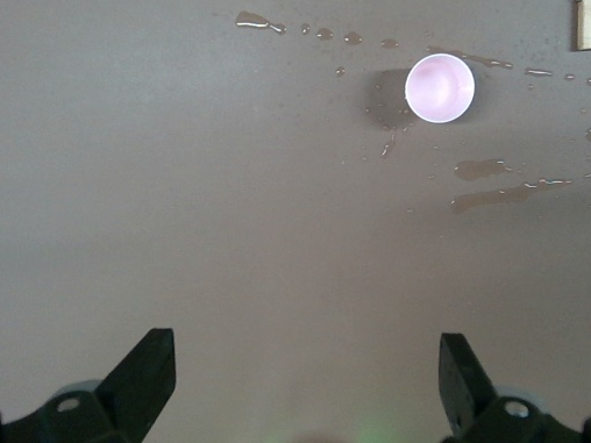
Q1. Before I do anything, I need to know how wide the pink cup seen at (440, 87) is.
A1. Looks like 8.7 centimetres.

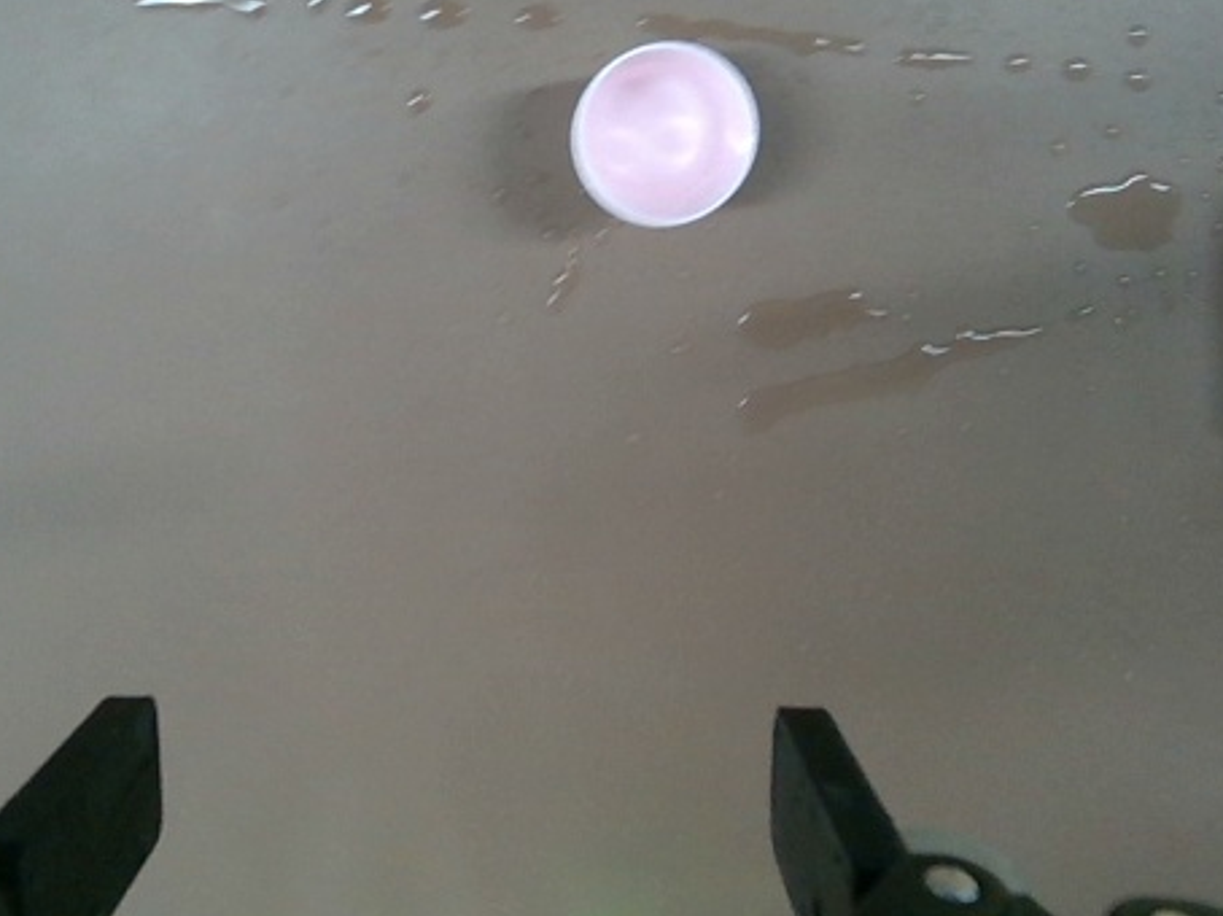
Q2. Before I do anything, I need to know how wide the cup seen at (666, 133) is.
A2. Looks like 8.7 centimetres.

